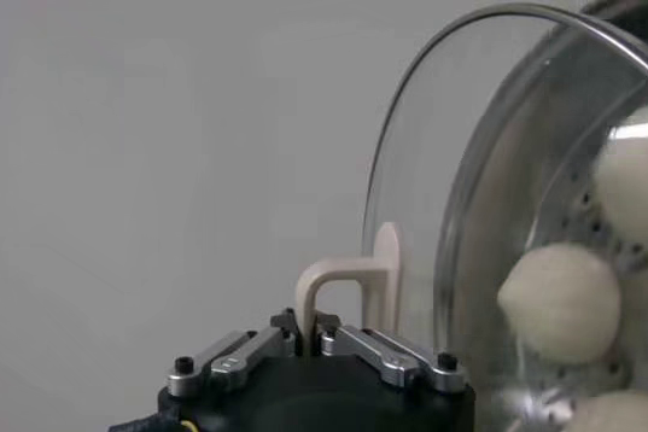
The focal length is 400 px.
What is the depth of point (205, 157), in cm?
52.9
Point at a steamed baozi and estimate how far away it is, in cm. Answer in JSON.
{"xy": [560, 302], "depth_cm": 25.6}
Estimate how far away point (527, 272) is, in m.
0.279
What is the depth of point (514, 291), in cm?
28.2
